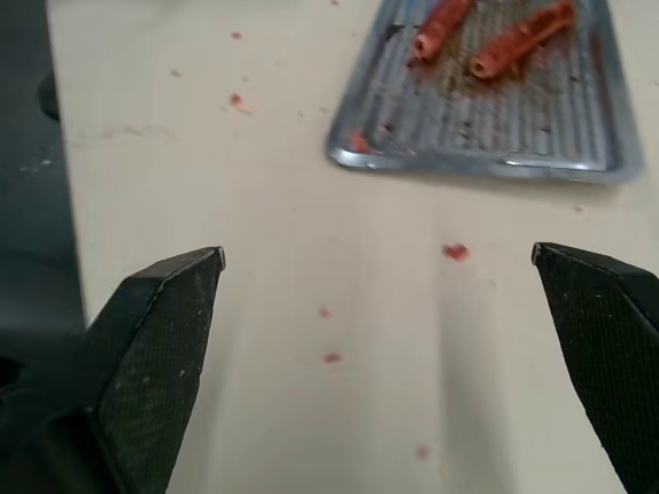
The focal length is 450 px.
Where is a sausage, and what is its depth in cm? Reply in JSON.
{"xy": [513, 44], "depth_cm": 25.4}
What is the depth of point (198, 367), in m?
0.086
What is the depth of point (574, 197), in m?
0.204
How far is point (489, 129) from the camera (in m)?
0.232
